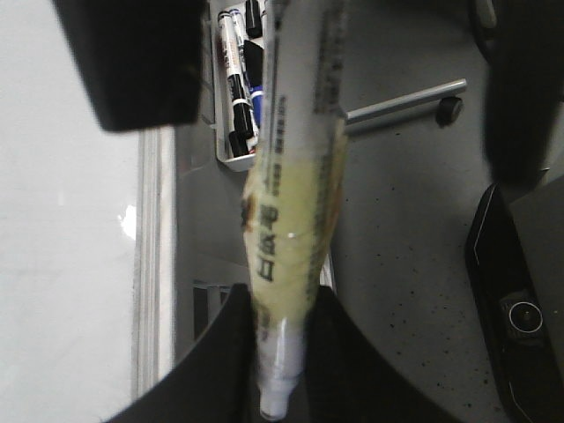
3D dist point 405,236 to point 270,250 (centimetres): 95.6
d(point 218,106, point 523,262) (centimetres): 59.9
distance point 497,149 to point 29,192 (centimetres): 20.9
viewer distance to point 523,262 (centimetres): 73.6
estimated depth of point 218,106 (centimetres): 41.6
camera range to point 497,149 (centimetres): 5.0
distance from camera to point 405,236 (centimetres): 100.5
